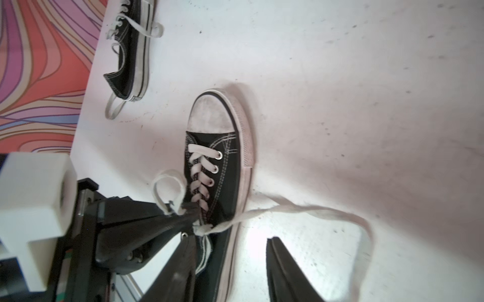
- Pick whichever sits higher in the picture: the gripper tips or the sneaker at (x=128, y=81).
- The sneaker at (x=128, y=81) is higher in the picture.
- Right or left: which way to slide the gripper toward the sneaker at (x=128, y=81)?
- It's left for the sneaker at (x=128, y=81).
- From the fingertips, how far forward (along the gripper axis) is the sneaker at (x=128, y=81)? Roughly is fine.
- About 26 centimetres.
